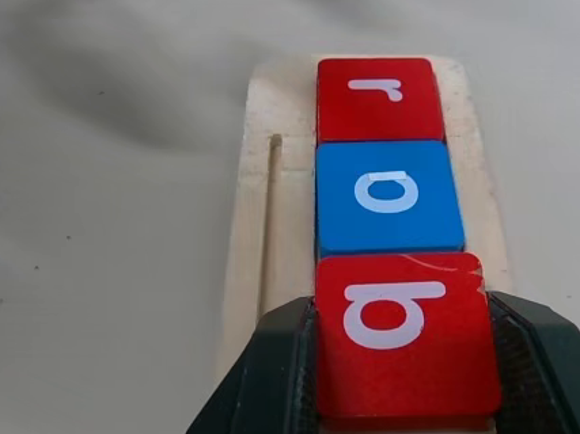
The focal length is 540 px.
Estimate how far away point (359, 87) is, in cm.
14.7
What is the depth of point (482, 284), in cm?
9.8
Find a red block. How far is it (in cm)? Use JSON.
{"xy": [406, 358], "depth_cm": 9.1}
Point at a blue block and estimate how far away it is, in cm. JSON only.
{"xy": [386, 195], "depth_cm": 12.4}
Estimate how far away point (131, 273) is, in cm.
12.4
